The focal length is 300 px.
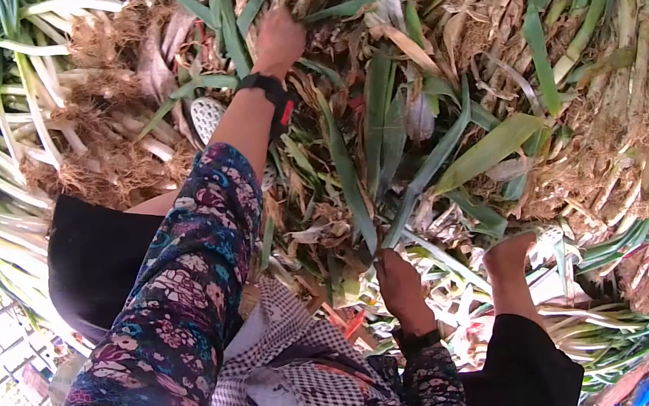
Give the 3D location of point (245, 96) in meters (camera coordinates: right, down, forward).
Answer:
(-0.095, -0.126, 0.336)

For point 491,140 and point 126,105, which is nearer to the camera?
point 491,140

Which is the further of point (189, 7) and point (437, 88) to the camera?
point (189, 7)

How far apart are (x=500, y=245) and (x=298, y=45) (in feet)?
1.851

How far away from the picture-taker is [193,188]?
0.267 m

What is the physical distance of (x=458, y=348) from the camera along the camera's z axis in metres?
0.752

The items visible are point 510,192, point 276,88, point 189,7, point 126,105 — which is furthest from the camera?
point 126,105

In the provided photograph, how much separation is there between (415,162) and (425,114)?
0.383ft

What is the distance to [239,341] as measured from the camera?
36.1 centimetres

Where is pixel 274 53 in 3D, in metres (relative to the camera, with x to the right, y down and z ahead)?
(-0.066, -0.197, 0.359)

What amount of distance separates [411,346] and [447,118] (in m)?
0.373

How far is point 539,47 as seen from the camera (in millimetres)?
335

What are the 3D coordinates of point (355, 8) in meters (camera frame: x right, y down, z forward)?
(0.053, -0.307, 0.404)

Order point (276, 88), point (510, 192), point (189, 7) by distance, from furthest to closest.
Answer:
point (189, 7), point (510, 192), point (276, 88)

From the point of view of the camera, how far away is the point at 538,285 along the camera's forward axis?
655 millimetres

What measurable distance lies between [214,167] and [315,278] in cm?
46.2

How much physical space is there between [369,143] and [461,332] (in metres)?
0.617

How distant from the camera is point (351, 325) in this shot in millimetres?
700

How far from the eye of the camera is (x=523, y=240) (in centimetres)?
54.9

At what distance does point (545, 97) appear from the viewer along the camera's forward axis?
0.357 meters

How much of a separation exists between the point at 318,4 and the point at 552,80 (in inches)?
16.69

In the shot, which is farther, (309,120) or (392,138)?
(309,120)

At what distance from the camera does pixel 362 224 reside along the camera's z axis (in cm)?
57.7
